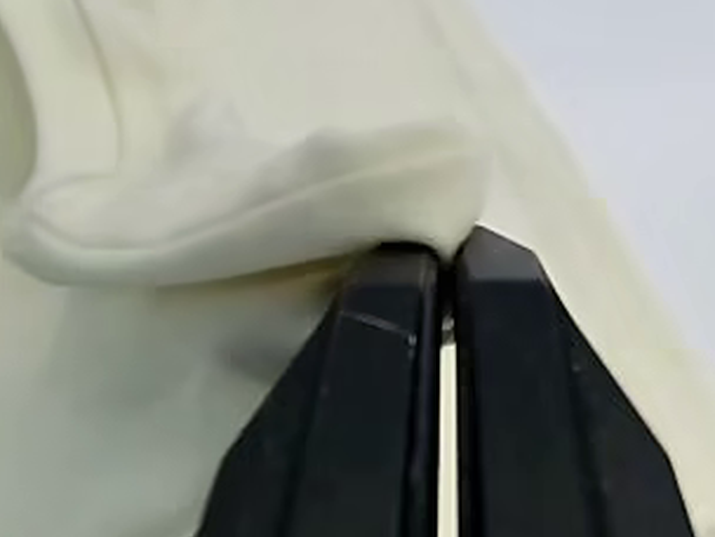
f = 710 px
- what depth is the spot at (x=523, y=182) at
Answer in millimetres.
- 223 mm.
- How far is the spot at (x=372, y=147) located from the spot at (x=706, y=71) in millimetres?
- 222 mm.
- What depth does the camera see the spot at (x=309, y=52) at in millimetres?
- 234 mm.
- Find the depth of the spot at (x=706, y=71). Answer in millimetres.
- 256 mm.
